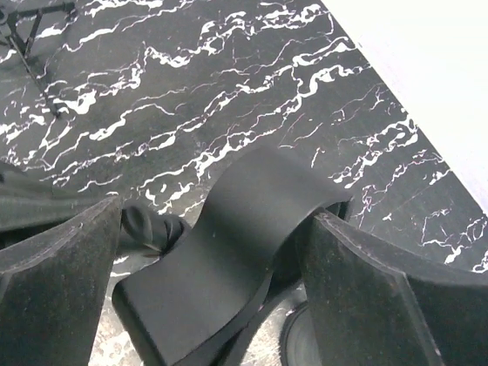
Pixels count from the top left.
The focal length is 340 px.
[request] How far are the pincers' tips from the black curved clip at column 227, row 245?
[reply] 1.9 centimetres
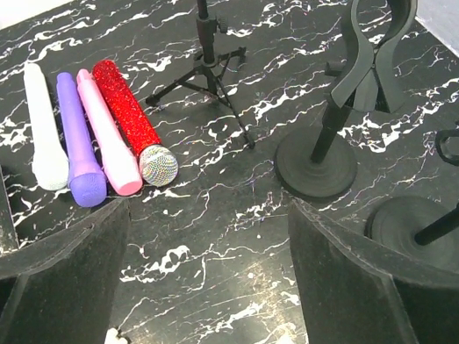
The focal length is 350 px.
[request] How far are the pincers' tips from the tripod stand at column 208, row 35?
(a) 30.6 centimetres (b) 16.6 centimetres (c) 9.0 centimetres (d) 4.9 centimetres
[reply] a
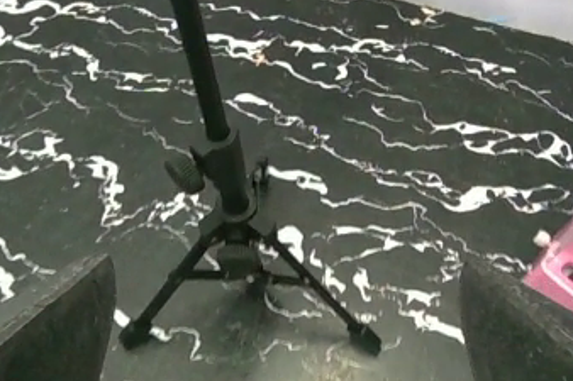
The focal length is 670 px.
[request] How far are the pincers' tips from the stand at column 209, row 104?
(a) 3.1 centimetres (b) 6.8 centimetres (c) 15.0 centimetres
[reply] c
